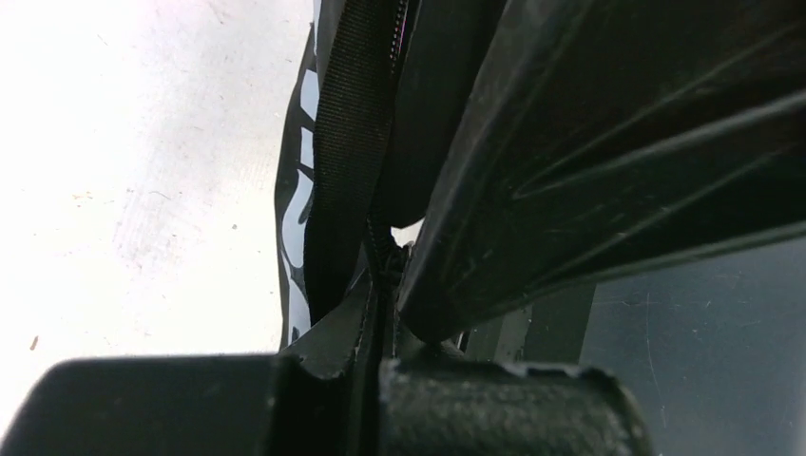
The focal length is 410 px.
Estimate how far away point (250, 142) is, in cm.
38.2
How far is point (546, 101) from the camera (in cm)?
6.0
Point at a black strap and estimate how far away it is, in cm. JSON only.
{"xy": [356, 95], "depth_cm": 10.3}
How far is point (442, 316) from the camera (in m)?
0.087
